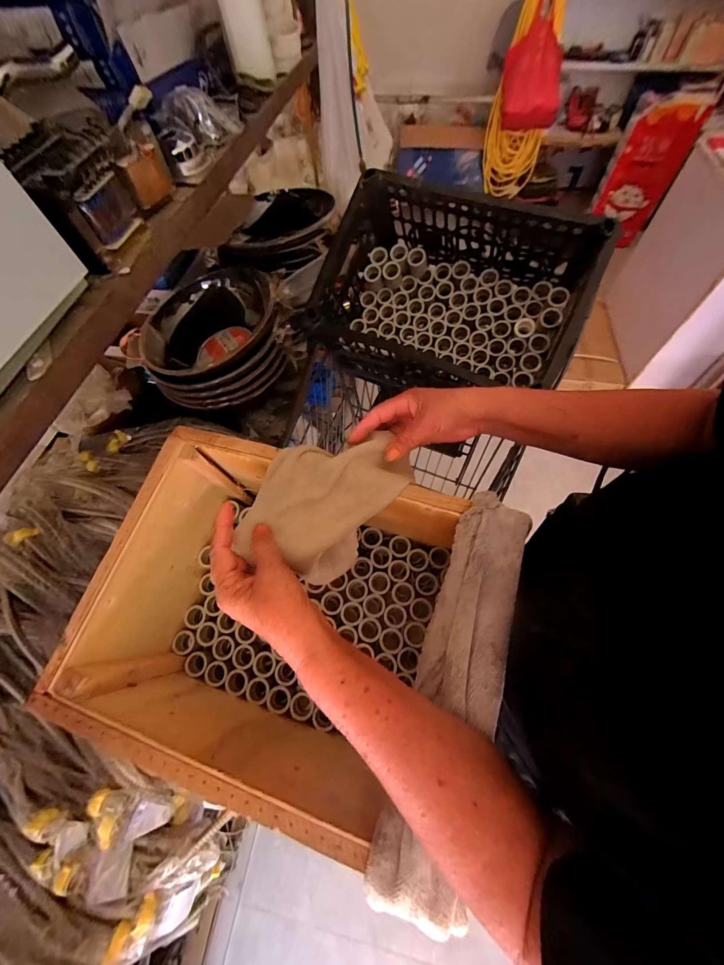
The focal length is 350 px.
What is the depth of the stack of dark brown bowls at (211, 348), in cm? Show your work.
Edge pixels: (136, 341), (283, 341)
Real size ≈ 37.0 cm
Size in pixels = 283 - 136 = 147 px
Depth = focal length · real size / size in pixels = 350 · 37.0 / 147 = 88.1 cm
